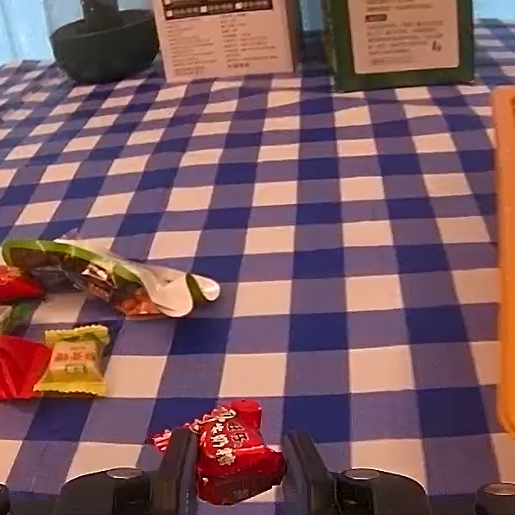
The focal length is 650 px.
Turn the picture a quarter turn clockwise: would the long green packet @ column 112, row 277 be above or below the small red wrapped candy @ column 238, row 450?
above
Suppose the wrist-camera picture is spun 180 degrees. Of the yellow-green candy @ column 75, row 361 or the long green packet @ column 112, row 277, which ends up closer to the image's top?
the yellow-green candy
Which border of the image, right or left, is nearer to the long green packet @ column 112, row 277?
left
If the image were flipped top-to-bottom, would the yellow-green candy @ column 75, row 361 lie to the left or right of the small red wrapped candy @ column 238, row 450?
left
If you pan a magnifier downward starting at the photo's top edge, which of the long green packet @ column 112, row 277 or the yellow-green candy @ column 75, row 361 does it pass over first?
the long green packet
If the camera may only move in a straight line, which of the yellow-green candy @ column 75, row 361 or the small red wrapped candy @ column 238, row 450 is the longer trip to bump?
the yellow-green candy
